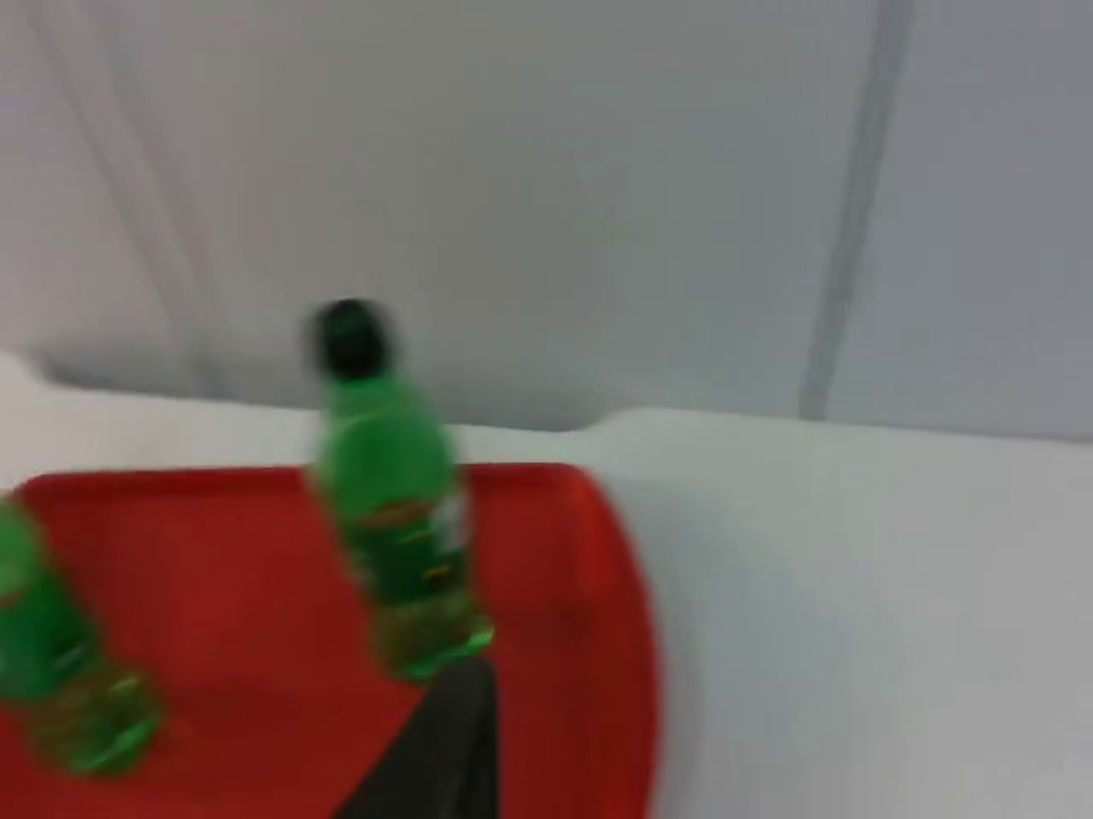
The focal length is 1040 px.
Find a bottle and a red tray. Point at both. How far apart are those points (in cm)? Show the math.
Bottle: pixel (388, 487), depth ≈ 41.0 cm
Red tray: pixel (202, 570), depth ≈ 59.6 cm
Difference in the image plane ≈ 14.5 cm
Depth difference = 59.6 − 41.0 = 18.6 cm
Total distance = √(difference in the image plane² + depth difference²) = √(14.5² + 18.6²) = 23.6 cm
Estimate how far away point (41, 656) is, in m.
0.427
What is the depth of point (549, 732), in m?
0.523
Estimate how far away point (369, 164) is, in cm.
53.5
